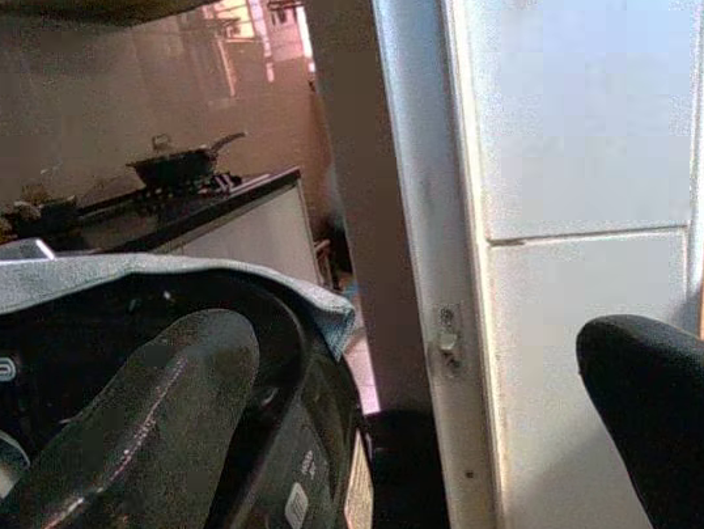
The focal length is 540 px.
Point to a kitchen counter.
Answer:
[194, 211]

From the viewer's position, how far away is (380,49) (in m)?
0.317

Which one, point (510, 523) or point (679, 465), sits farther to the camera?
point (510, 523)

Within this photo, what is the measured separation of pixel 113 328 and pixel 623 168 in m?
0.315

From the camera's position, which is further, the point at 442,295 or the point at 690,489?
the point at 442,295

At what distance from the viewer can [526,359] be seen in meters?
0.371

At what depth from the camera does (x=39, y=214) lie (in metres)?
1.221

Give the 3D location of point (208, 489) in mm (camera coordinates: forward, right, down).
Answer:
(80, -22, 34)

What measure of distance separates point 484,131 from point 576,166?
0.060 meters

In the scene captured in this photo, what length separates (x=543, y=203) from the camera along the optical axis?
333mm

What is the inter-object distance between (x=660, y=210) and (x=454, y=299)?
13.9 centimetres

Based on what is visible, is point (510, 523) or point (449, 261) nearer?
point (449, 261)

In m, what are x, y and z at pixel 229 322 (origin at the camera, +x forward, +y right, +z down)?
(0.096, -0.022, 0.011)

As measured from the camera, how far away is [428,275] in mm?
360

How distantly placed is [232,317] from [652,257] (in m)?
0.312

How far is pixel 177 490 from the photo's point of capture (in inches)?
2.73

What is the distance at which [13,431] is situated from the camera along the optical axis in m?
0.338

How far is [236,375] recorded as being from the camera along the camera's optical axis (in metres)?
0.093
